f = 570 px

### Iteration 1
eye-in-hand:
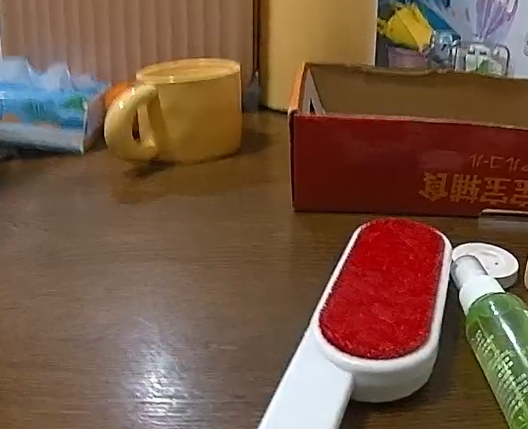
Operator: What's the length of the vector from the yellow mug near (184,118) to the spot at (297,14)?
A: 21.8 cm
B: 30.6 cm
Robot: A
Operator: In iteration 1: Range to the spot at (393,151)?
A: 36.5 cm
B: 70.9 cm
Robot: A

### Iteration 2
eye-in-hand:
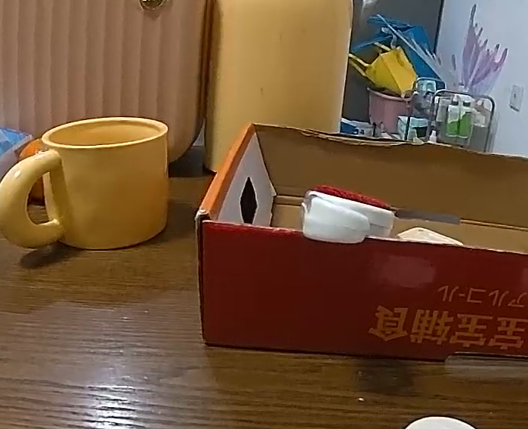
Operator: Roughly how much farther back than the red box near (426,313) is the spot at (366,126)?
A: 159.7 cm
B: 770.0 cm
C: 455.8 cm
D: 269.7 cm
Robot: D
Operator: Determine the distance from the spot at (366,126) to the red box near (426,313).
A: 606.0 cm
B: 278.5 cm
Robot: B
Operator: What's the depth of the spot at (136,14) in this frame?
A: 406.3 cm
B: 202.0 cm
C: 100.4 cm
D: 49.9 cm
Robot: D
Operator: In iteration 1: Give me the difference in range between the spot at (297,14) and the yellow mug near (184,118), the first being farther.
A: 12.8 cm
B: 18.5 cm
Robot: A
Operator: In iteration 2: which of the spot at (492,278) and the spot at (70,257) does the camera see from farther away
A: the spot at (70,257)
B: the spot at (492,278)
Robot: A
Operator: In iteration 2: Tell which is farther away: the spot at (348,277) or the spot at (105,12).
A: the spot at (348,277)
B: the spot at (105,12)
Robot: B
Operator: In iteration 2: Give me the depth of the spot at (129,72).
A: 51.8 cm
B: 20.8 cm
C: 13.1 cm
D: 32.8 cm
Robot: A
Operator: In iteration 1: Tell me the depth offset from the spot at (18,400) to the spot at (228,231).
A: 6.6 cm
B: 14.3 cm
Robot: B
